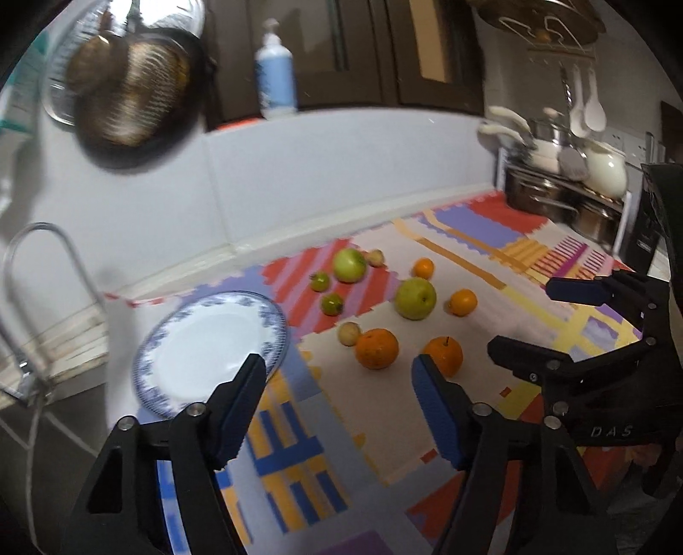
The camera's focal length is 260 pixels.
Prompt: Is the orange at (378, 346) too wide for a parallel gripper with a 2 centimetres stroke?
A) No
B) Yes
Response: B

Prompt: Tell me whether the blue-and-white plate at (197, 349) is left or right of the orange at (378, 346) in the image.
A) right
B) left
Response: B

